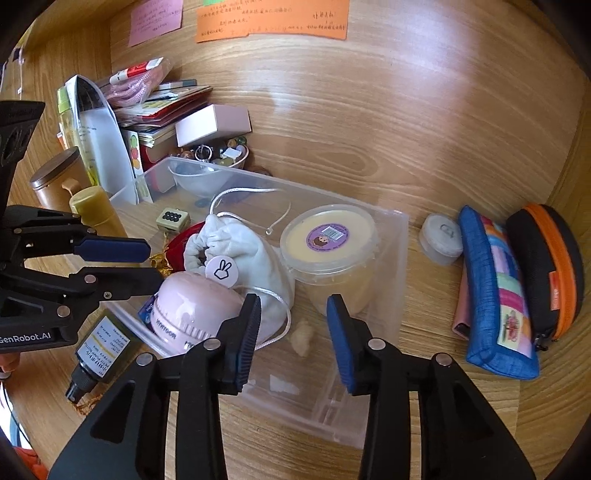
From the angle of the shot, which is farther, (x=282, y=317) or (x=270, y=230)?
(x=270, y=230)

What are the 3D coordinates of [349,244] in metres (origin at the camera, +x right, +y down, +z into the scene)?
(0.036, -0.001, 0.139)

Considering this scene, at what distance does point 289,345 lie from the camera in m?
0.169

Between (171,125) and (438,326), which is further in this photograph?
(171,125)

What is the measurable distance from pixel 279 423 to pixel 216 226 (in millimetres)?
154

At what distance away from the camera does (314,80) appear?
0.211 meters

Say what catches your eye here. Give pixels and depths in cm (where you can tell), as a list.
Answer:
- small tan seashell (303, 334): 17.5 cm
- white drawstring pouch (240, 250): 16.2 cm
- yellow lidded tub (330, 239): 14.7 cm
- clear plastic bin (400, 258)
- blue pencil case (494, 291)

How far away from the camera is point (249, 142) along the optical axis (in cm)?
29.6

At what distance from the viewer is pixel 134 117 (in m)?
0.194

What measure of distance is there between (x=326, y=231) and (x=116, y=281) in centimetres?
13.6

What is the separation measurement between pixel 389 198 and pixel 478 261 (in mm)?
144

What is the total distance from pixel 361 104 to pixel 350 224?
0.160 meters

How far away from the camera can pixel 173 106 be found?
0.212 m

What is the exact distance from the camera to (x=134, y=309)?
0.172m

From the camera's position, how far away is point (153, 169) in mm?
208

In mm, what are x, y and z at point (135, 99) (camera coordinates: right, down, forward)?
(-201, -188, 196)

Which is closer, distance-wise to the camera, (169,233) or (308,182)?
(169,233)

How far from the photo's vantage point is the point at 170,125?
0.231 meters
